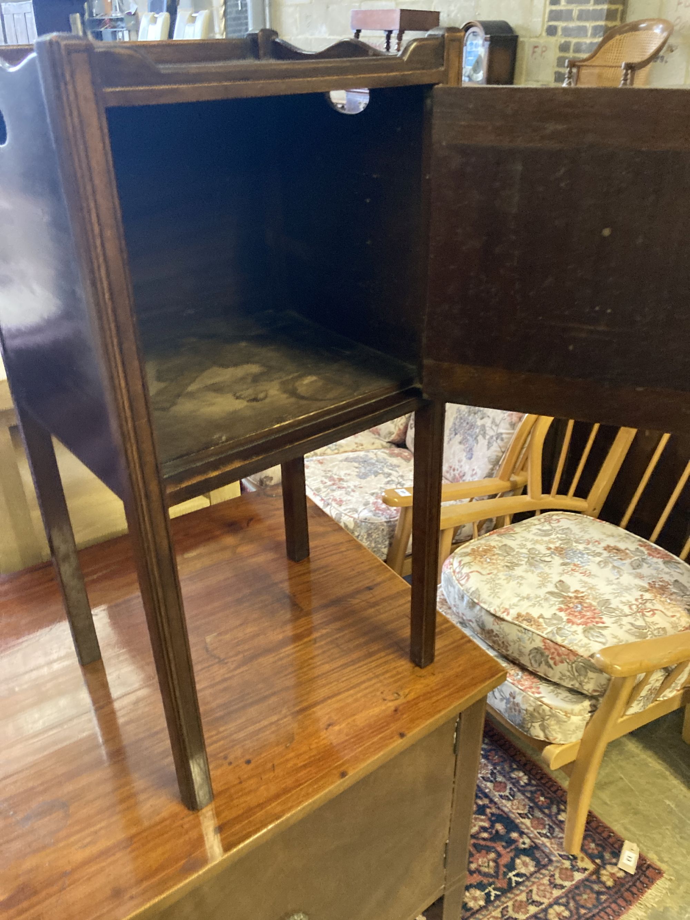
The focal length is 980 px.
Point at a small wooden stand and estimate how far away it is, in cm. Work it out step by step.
Pixel: (393, 22)
Opposite edges: (350, 23), (440, 20)
Size in the image = √((440 - 350)² + (23 - 20)²) = 90 px
Real size ≈ 34.4 cm
Depth = focal length × real size / size in the image = 980 × 34.4 / 90 = 374.6 cm
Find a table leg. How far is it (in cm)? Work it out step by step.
Pixel: (168, 643)
Opposite edges: (149, 480), (196, 809)
Size in the image = √((196 - 149)² + (809 - 480)²) = 332 px
Real size ≈ 35.7 cm
Depth = focal length × real size / size in the image = 980 × 35.7 / 332 = 105.4 cm
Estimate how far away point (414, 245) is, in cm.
113.3
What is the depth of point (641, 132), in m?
0.987
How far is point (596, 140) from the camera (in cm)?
100.5
